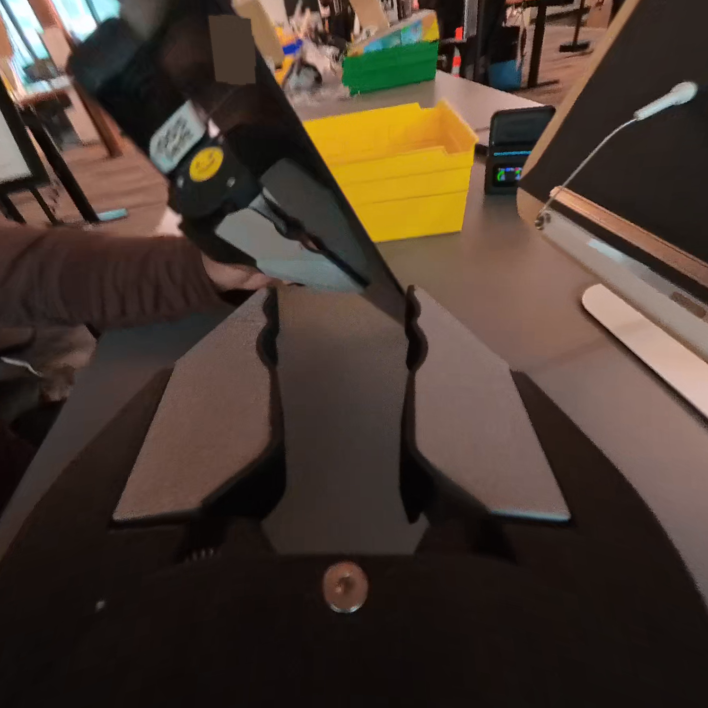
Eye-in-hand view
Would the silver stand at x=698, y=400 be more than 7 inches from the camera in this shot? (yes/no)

yes

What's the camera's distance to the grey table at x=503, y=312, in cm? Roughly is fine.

33 centimetres

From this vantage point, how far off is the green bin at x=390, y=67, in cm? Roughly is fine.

107 centimetres

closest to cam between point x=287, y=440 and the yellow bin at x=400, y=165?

point x=287, y=440

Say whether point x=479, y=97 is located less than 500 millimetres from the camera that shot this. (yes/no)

no

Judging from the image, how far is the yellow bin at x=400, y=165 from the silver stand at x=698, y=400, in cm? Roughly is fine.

31 centimetres

